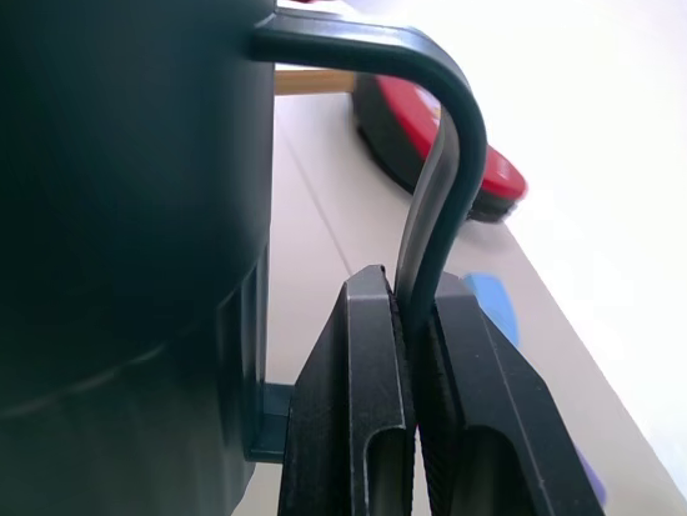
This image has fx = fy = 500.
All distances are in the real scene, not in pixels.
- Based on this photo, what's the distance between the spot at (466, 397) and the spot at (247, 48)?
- 5.1 centimeters.
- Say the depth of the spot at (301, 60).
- 5.8 centimeters.
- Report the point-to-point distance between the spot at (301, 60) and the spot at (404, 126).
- 41.0 centimeters.
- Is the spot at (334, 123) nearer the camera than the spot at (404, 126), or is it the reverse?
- The spot at (404, 126).
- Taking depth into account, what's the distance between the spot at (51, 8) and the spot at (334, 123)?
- 48.7 centimeters.
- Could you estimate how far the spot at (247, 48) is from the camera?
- 6.2 centimeters.
